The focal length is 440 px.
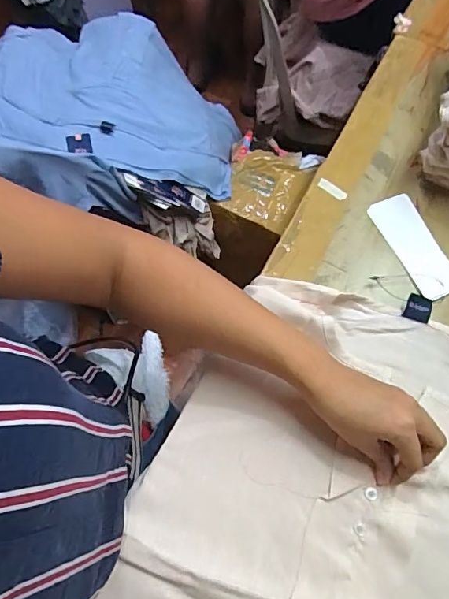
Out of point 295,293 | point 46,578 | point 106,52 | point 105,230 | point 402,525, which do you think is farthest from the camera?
point 106,52

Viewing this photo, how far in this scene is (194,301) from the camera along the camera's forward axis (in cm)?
33.0

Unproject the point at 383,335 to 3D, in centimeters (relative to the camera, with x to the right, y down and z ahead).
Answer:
(15.2, 3.4, 41.6)

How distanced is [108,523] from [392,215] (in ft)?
1.298

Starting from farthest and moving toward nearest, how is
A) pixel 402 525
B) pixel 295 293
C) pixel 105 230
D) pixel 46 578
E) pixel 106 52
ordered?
1. pixel 106 52
2. pixel 295 293
3. pixel 402 525
4. pixel 105 230
5. pixel 46 578

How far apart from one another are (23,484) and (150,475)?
18.8 cm

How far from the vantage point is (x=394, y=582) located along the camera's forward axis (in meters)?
0.328

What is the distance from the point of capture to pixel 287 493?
1.181ft

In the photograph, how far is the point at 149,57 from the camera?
3.189ft

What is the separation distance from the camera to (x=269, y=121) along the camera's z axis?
3.951 ft

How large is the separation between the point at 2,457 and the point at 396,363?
0.336 meters

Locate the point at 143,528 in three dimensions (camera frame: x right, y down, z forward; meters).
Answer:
(-0.064, 0.183, 0.346)

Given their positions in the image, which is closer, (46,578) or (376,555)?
(46,578)

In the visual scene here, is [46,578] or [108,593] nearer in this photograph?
[46,578]

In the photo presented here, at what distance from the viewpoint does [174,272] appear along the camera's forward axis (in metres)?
0.330

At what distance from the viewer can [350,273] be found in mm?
449

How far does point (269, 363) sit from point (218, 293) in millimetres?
68

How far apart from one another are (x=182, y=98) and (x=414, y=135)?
69.7 centimetres

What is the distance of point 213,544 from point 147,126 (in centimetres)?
81.5

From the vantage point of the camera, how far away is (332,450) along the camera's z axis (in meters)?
0.372

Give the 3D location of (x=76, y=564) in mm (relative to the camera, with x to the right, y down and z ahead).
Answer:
(-92, 166, 272)

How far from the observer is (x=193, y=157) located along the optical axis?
953mm

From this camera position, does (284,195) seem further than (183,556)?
Yes
